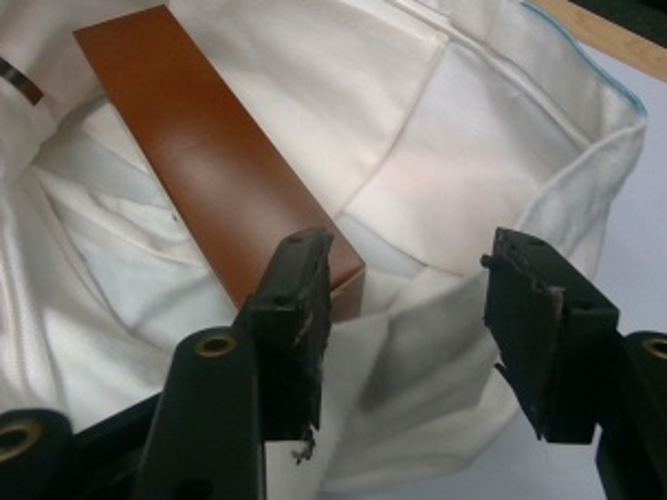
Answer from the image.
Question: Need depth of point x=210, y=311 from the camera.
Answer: approximately 23.7 centimetres

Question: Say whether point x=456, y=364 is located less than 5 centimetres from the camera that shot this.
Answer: no

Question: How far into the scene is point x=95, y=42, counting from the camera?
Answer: approximately 23.9 centimetres

